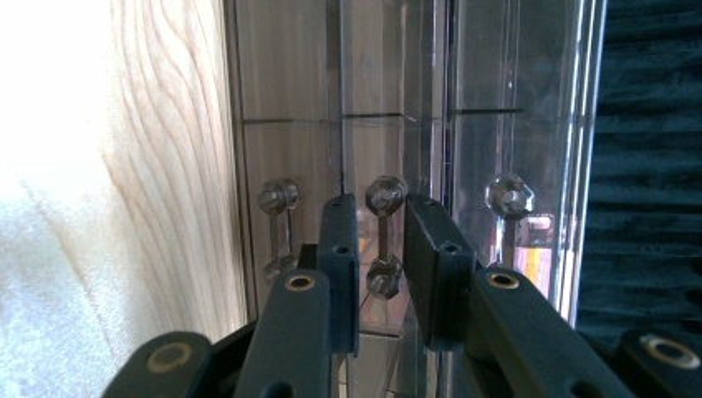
Prompt: Quick one: depth of the surface at (194,27)? Tell me briefly.
Response: Looks like 10.3 cm.

Prompt: How far is the surface at (562,70) from me, looking through this camera? Tell me briefly.
Response: Close to 9.4 cm.

Prompt: What's the distance to the surface at (70,214) from the camera position? Tell me briefly.
Response: Looks like 7.1 cm.

Prompt: Of the surface at (626,300) and the surface at (144,189), which lies nearer to the camera? Answer in a sentence.
Response: The surface at (144,189) sits closer.

Prompt: depth from camera for the surface at (600,193)
Tell me briefly.
Response: Depth: 158.7 cm.

Prompt: Is the surface at (230,133) more distant from the camera than 18 cm?
Response: No

Prompt: Estimate, in the real 3D scene, the distance from the surface at (626,300) to the surface at (230,133). Tell me briefly.
Response: ~205.9 cm

